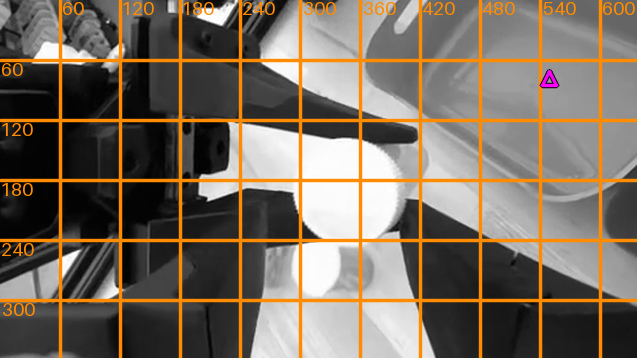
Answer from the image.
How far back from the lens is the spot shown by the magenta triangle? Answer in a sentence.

The spot shown by the magenta triangle sits about 32.2 centimeters away.

